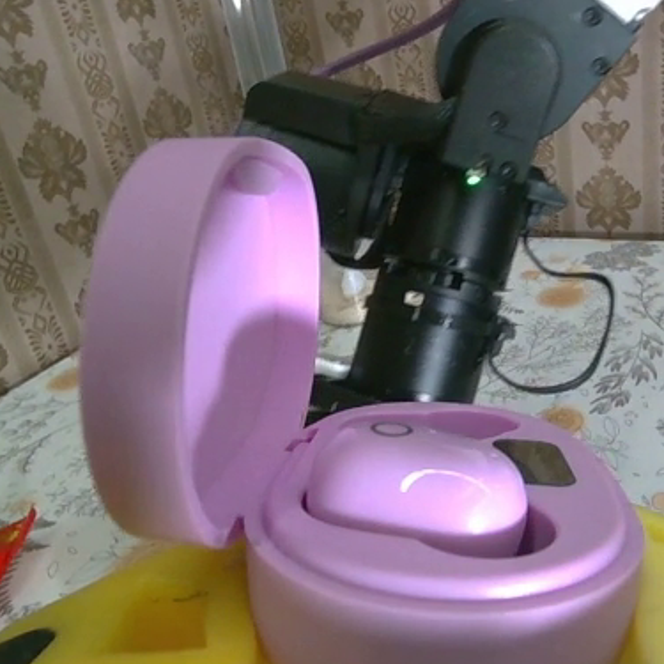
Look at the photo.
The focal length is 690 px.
Q1. Suppose the camera faces due south. Is the lid on the east or west side of the earbud near (448, 489)?
A1. East.

Q2. To set a cup down as far from the lid as possible, which side of the image should it go on, left or right?
A2. Right.

Q3. Would a person facing the camera need to reach to their left to get the earbud near (448, 489)?
A3. Yes.

